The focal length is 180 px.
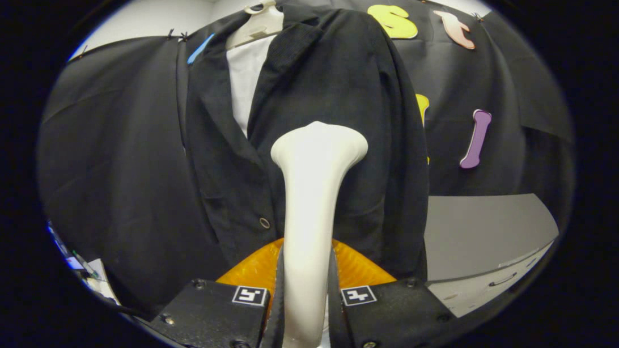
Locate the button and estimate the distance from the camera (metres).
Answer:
(265, 223), 0.283 metres

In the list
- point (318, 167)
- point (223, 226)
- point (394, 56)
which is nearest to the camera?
point (318, 167)

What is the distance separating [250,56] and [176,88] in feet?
2.784

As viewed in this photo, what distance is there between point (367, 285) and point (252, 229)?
10.42 inches

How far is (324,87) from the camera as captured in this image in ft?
0.667

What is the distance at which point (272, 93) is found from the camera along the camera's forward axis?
0.704 ft

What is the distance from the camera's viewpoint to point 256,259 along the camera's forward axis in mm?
102

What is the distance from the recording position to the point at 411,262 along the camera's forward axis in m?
0.230

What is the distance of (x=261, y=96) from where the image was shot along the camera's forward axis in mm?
216

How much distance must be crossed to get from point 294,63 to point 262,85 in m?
0.053

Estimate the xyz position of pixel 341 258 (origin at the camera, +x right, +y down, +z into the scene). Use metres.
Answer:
(0.021, 0.064, 0.107)

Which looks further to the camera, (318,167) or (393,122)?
(393,122)

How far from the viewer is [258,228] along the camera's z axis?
0.961ft

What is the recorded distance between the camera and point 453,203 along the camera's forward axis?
340mm

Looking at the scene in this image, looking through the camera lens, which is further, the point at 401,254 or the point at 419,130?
the point at 401,254

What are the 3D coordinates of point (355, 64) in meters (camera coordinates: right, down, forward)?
(0.058, -0.156, 0.184)

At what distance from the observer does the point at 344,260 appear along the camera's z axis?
0.341 ft

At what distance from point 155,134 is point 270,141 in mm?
816
